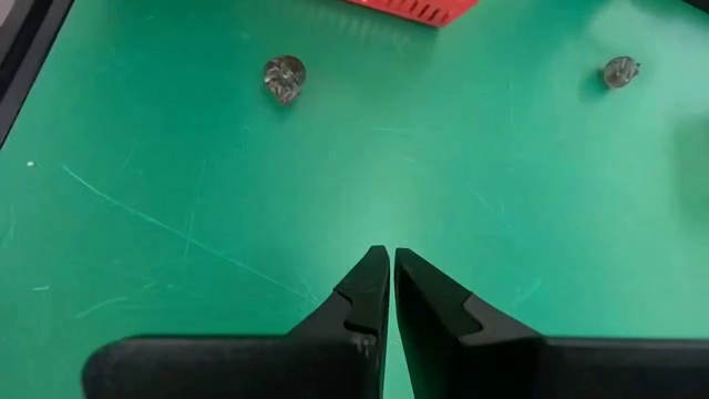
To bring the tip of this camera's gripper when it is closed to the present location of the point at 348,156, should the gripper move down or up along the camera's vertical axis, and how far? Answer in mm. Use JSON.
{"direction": "up", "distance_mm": 42}

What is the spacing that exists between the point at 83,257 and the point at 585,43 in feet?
1.129

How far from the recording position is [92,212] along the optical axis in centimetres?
15.2

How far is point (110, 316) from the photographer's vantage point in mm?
146

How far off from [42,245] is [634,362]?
191 mm

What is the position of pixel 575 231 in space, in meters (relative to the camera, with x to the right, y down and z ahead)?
(0.139, 0.019, 0.229)

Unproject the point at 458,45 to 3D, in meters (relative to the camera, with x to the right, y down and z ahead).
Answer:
(0.064, -0.101, 0.232)

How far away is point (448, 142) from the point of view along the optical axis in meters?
0.214

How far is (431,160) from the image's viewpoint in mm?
208

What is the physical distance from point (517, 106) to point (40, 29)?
26.1 cm

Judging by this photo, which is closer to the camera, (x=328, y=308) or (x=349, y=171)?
(x=328, y=308)

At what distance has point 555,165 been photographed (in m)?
0.236

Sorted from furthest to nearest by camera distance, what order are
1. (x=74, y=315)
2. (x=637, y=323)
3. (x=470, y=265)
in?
1. (x=637, y=323)
2. (x=470, y=265)
3. (x=74, y=315)

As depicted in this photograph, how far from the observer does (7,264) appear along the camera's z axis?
0.140 m

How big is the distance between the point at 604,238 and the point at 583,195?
31 millimetres

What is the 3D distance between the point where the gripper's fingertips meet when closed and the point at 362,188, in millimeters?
87

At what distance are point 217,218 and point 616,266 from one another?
0.808 ft

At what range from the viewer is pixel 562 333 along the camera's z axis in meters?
0.210

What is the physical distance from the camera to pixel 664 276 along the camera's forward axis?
0.244m

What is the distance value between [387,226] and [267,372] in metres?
0.159

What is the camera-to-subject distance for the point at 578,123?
251 mm

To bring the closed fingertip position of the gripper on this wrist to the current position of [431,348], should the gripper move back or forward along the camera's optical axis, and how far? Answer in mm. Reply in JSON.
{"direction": "back", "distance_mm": 43}

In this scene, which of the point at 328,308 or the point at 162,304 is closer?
the point at 328,308

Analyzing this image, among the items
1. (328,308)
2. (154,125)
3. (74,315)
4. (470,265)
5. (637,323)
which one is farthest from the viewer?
(637,323)

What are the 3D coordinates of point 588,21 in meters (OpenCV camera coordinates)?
(0.180, -0.140, 0.278)

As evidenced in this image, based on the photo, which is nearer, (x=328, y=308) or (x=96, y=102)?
(x=328, y=308)

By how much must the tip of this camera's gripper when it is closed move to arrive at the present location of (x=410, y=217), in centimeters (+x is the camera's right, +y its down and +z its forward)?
(1.8, -0.9, 8.8)
